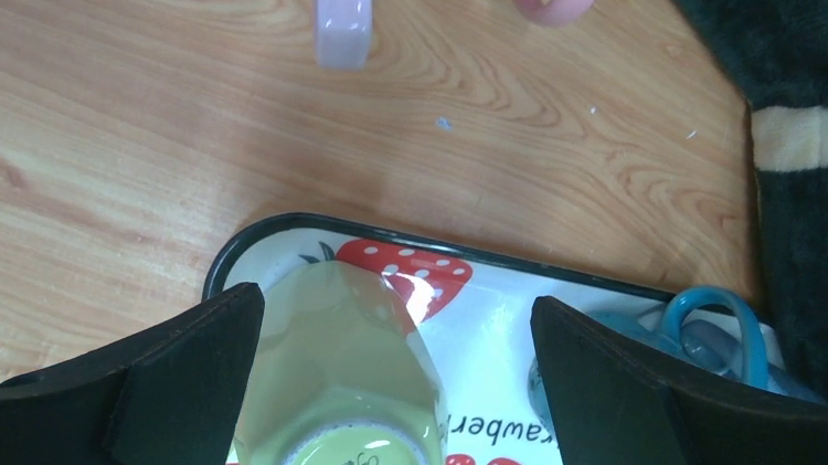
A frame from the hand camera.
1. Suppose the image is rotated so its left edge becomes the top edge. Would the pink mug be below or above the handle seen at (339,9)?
Below
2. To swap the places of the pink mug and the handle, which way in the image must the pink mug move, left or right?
Left
